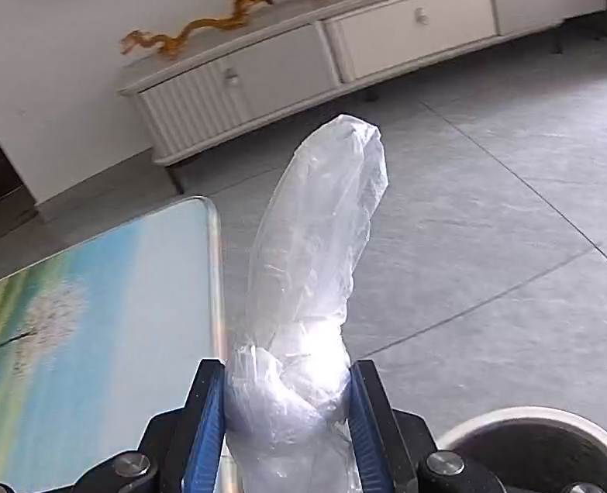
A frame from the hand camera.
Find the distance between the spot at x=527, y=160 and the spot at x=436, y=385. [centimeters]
Roughly 69.2 centimeters in a straight line.
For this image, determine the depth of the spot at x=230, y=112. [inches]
I'd estimate 55.7 inches.
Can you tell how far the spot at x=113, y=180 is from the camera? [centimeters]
The depth is 172.6 centimeters.
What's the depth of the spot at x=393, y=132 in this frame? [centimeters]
It's 142.2 centimeters away.
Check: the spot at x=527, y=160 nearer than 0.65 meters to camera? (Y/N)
N
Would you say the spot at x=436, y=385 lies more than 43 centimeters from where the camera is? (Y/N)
Y
